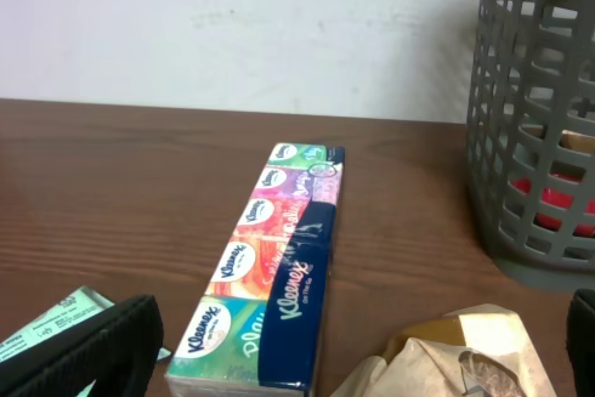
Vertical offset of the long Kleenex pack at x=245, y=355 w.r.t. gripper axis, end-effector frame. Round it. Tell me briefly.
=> Around 10 cm down, I think.
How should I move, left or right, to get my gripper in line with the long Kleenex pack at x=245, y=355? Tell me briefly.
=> My answer: left.
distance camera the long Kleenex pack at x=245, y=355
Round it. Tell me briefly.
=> Around 21 cm.
